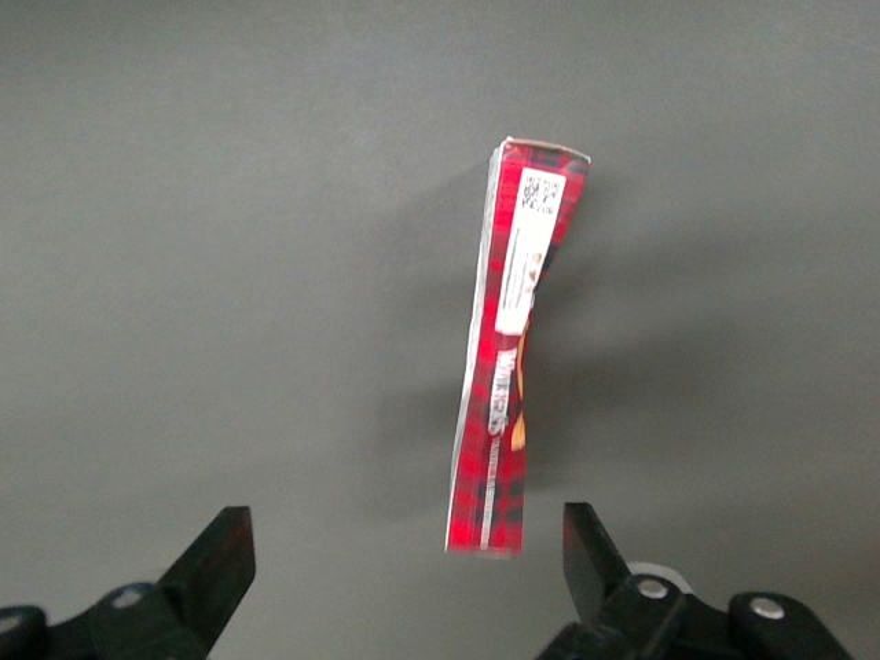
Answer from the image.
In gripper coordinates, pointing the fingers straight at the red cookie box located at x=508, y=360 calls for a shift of 4 centimetres right and 3 centimetres up.
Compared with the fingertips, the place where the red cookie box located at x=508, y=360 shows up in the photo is higher.
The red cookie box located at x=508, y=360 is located 10 centimetres from the end effector's fingertips.
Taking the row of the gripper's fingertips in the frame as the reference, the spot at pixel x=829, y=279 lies above it.
